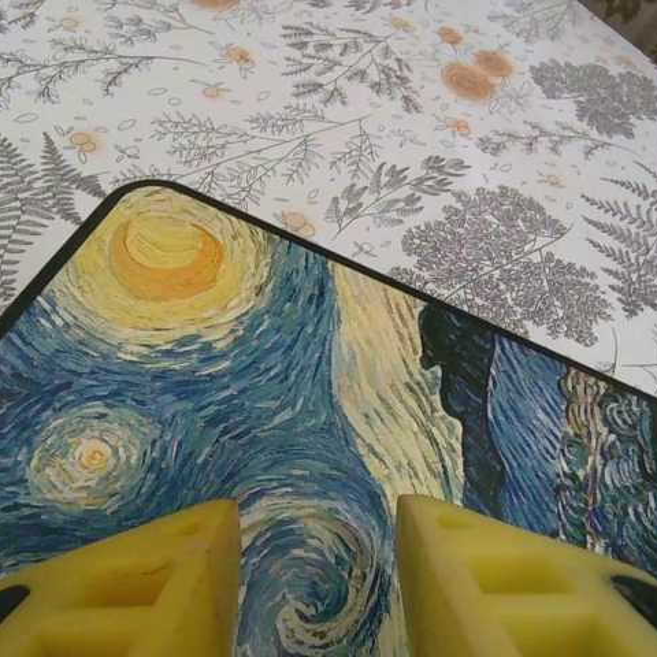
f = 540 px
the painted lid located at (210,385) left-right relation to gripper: left
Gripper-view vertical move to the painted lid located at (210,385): up
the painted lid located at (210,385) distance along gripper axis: 3 centimeters
